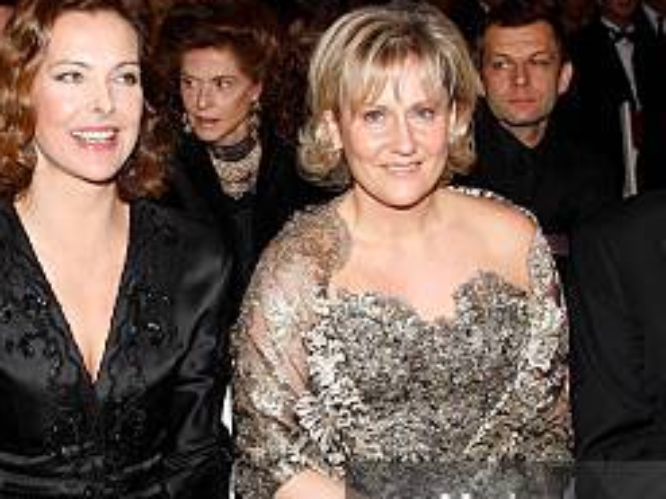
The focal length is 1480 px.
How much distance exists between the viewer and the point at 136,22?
2922mm

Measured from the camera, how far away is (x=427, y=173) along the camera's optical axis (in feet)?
9.97

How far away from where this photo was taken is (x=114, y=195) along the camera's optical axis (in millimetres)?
2988

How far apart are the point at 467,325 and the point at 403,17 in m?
0.64

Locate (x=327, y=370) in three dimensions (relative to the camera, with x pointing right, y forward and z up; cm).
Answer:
(-1, 298, -24)

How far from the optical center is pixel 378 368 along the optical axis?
298 centimetres

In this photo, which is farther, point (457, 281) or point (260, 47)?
point (260, 47)

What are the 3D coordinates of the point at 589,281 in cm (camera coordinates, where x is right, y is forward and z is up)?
(52, 311, -7)

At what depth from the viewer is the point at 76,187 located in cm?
291

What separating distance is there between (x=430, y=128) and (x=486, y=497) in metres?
0.75

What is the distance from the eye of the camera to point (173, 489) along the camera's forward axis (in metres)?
2.85

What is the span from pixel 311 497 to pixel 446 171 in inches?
29.9

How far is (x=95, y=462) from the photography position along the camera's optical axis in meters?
2.79

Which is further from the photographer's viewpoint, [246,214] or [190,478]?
[246,214]

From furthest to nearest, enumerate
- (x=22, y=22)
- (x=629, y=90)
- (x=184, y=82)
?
(x=629, y=90) > (x=184, y=82) > (x=22, y=22)

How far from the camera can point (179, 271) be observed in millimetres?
2921

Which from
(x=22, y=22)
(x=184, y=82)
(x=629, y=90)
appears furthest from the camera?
(x=629, y=90)

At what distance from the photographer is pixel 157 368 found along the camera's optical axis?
2.82 meters

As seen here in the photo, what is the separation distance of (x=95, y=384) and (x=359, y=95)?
0.80 meters

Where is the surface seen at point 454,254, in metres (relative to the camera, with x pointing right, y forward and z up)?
(0.25, 3.12, -0.01)

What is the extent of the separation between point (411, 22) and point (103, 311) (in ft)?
2.83

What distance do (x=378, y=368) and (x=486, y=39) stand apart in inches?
97.5

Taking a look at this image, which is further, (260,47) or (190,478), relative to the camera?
(260,47)
